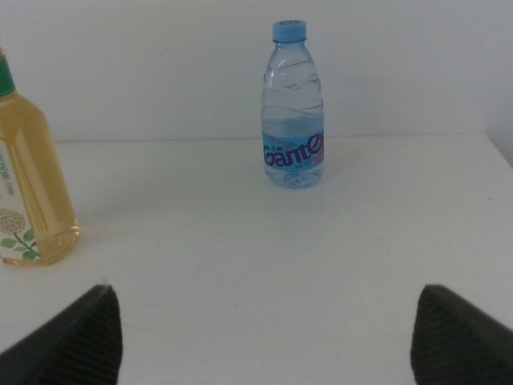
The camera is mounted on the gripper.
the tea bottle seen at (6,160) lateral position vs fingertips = 18.6 centimeters left
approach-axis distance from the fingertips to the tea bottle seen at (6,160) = 25.3 centimeters
